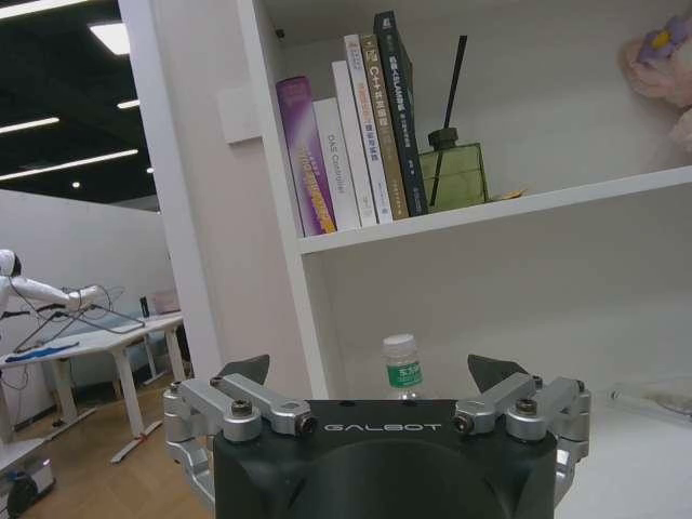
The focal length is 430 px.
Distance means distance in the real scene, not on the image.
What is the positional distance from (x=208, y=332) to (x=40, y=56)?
5.002 meters

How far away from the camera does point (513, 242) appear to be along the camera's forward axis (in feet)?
2.348

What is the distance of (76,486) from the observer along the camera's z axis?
7.647ft

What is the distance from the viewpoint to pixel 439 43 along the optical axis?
702mm

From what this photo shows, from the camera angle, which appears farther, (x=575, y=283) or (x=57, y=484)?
(x=57, y=484)

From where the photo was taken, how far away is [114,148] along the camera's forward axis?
5711 mm

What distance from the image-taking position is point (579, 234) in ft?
2.332

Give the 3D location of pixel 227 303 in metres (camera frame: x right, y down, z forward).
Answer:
(-0.210, 0.067, 0.746)

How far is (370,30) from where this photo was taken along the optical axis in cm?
69.5

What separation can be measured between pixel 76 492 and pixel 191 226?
2325mm

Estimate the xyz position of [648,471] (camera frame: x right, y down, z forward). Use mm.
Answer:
(359, 247, 503)

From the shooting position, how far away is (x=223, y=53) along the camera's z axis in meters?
0.719

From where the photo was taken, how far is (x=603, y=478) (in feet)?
1.655

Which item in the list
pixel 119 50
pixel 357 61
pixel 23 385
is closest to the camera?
pixel 357 61

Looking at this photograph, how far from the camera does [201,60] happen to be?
0.721 meters

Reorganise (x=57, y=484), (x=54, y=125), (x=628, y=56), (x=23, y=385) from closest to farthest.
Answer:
(x=628, y=56), (x=57, y=484), (x=23, y=385), (x=54, y=125)

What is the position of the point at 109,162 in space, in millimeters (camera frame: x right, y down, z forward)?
(-3233, -1396, 5753)

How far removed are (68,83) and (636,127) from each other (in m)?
5.480

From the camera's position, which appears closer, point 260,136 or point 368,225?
point 368,225

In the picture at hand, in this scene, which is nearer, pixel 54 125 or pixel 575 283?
pixel 575 283

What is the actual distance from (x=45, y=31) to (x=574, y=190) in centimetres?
514.2

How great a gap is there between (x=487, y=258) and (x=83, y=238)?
4.668 m

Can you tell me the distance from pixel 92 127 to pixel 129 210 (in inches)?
50.34
